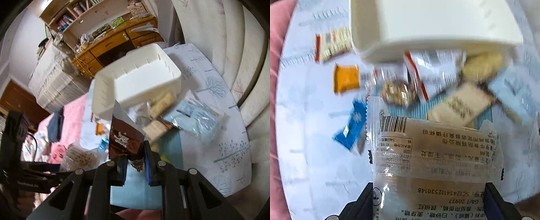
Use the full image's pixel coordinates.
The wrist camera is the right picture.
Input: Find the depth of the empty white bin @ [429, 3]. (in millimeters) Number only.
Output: 353
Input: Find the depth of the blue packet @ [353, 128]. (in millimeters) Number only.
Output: 272
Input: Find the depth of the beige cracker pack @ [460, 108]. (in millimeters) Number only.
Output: 278
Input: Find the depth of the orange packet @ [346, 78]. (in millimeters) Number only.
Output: 286
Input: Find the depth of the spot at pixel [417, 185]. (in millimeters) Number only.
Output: 89
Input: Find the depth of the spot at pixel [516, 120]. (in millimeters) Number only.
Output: 311
